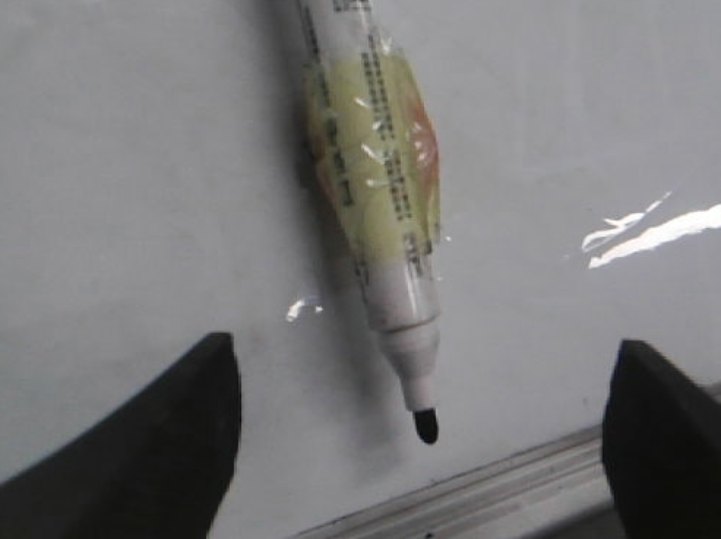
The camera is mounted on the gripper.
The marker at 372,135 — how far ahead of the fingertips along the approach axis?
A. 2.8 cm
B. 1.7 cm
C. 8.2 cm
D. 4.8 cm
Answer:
D.
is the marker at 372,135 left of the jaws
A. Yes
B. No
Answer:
A.
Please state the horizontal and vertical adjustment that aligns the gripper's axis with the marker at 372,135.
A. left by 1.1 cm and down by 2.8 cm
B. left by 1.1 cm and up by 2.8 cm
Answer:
B.
